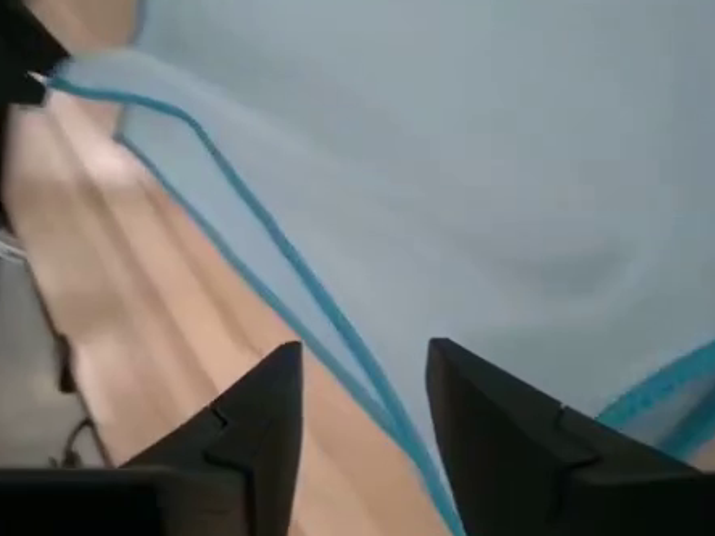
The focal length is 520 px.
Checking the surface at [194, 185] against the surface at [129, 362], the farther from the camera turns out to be the surface at [129, 362].
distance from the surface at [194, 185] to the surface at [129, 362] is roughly 6.4 inches
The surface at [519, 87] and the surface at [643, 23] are 1.3 inches apart.
